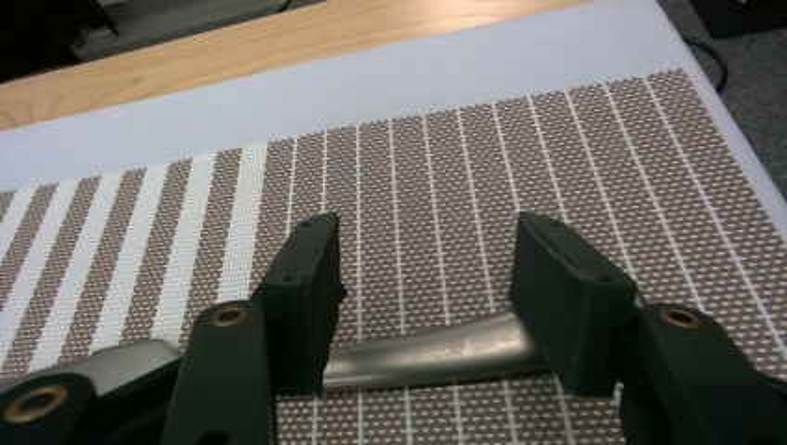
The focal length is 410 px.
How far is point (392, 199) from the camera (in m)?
0.141
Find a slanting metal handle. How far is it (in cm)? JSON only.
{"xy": [479, 347], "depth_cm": 10.5}
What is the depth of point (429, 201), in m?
0.137
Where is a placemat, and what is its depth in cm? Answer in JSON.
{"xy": [134, 245], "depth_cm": 15.7}
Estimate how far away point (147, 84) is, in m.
0.244
